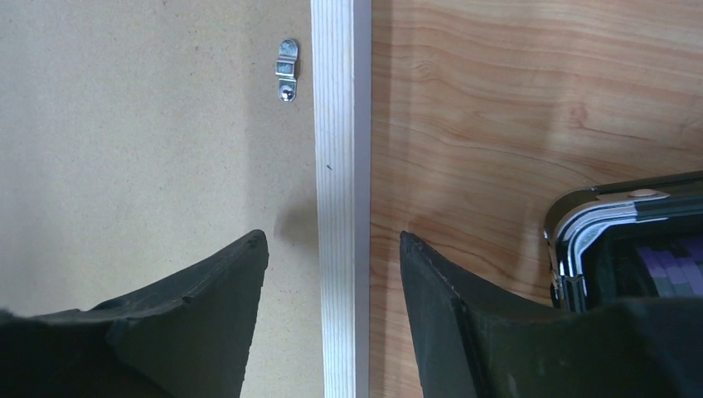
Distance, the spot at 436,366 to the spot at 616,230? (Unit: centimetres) 5.9 cm
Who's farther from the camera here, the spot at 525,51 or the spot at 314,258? the spot at 314,258
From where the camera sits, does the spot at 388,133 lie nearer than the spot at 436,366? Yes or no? no
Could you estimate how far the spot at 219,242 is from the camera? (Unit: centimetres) 17.3 cm
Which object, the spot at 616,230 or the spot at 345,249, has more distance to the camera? the spot at 345,249
